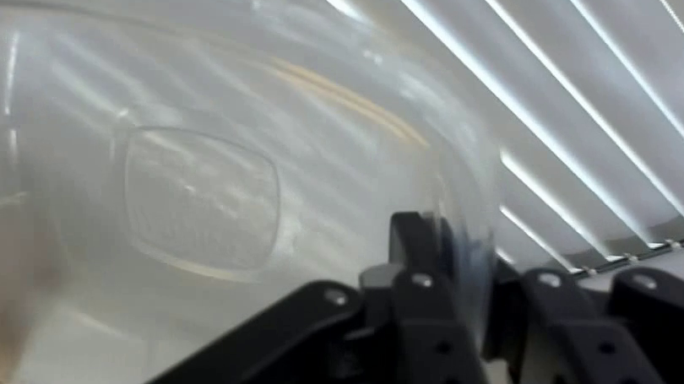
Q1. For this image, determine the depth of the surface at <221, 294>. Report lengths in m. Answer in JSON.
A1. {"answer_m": 0.234}

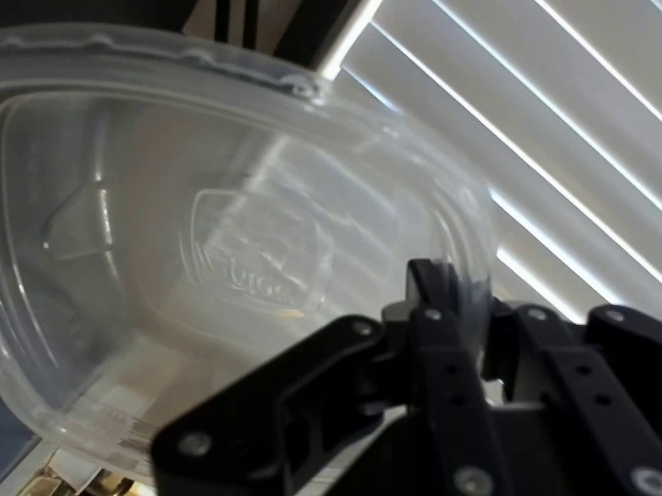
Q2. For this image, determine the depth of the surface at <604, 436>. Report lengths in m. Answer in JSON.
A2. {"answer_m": 0.076}

